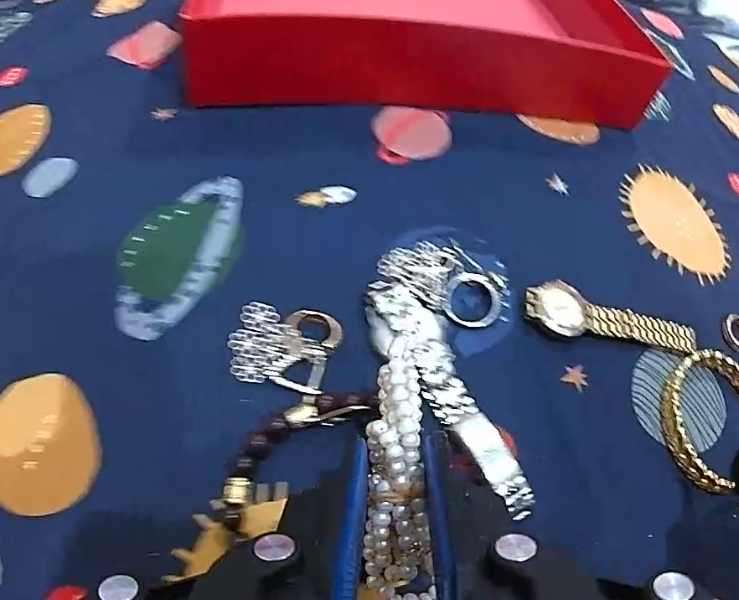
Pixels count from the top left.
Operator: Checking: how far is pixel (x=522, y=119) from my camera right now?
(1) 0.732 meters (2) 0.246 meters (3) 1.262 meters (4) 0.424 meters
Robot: (2) 0.246 meters
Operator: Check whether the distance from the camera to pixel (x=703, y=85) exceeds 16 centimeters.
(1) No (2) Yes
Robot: (2) Yes
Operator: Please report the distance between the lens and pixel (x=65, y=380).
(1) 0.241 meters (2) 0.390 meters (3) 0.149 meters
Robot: (3) 0.149 meters
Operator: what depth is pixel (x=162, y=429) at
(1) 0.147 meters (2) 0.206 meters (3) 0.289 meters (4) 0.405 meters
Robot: (1) 0.147 meters
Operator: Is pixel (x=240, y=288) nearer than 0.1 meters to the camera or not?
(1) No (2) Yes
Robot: (1) No
